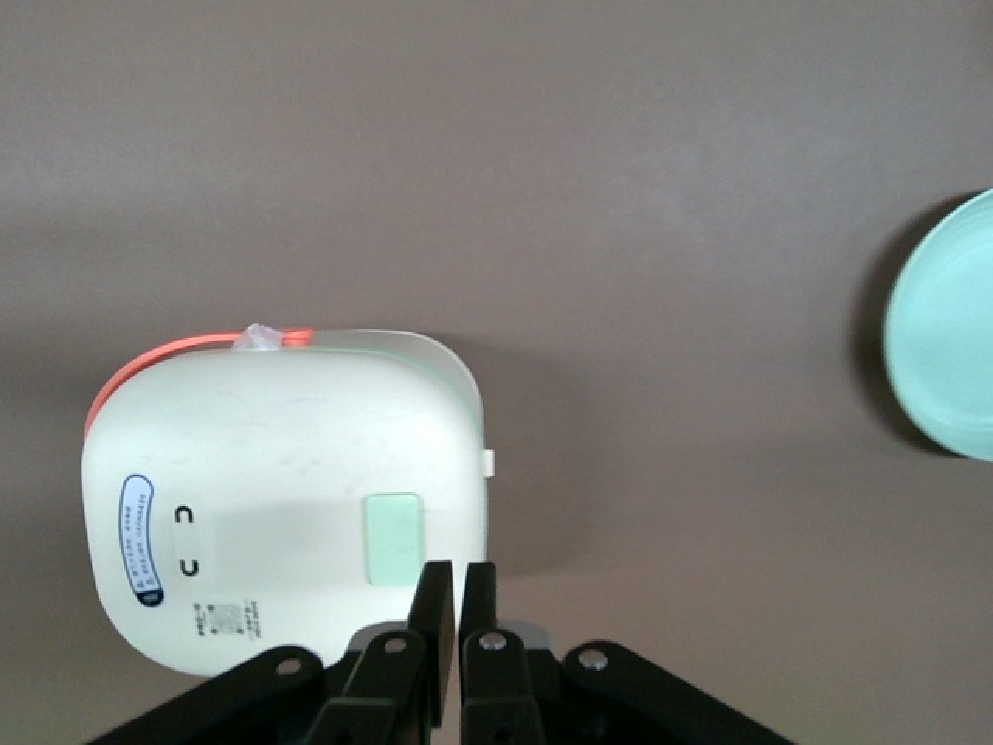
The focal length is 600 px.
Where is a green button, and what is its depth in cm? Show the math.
Position in the image: (394, 531)
Endpoints: (366, 541), (421, 538)
Span in pixels = sqrt((421 - 366)**2 + (541 - 538)**2) = 55 px
Physical span ~ 2.4 cm
Depth = focal length * physical span / span in pixels = 600 * 2.4 / 55 = 26.2 cm
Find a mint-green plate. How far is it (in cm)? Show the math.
Position in the image: (939, 314)
Endpoints: (937, 225), (937, 441)
Span in pixels = 441 - 225 = 216 px
Physical span ~ 15.4 cm
Depth = focal length * physical span / span in pixels = 600 * 15.4 / 216 = 42.8 cm
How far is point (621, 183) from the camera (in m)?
0.42
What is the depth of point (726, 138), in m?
0.42
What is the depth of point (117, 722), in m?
0.49
